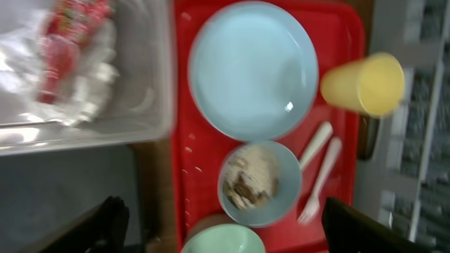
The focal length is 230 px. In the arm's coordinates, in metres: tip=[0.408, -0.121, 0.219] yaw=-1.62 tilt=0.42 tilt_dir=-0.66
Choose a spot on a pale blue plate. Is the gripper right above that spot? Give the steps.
Pale blue plate: at (254, 71)
Spot straight below the gripper: (183, 133)
Offset right in the picture ≈ 0.100 m
Offset up in the picture ≈ 0.086 m
Picture right, in the arm's axes = (cos(yaw), sin(yaw)) = (cos(-1.62), sin(-1.62)) = (-0.049, -0.999)
Picture up, in the arm's axes = (-sin(yaw), cos(yaw)) = (0.999, -0.049)
Move = offset right * picture right + offset up * picture up = 0.100 * (-0.049, -0.999) + 0.086 * (0.999, -0.049) = (0.081, -0.104) m
Target = tip + move = (0.408, -0.121) + (0.081, -0.104) = (0.489, -0.225) m
Distance to move = sqrt(0.081^2 + (-0.104)^2) = 0.132 m
Lined up (within 0.02 m)? 0.132 >= 0.02, so no
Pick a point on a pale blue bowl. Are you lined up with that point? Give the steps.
Pale blue bowl: at (258, 217)
Spot straight below the gripper: (183, 133)
Offset right in the picture ≈ 0.100 m
Offset up in the picture ≈ -0.120 m
Picture right, in the arm's axes = (cos(yaw), sin(yaw)) = (cos(-1.62), sin(-1.62)) = (-0.049, -0.999)
Picture up, in the arm's axes = (-sin(yaw), cos(yaw)) = (0.999, -0.049)
Move = offset right * picture right + offset up * picture up = 0.100 * (-0.049, -0.999) + (-0.120) * (0.999, -0.049) = (-0.125, -0.094) m
Target = tip + move = (0.408, -0.121) + (-0.125, -0.094) = (0.283, -0.215) m
Distance to move = sqrt((-0.125)^2 + (-0.094)^2) = 0.156 m
Lined up (within 0.02 m)? 0.156 >= 0.02, so no
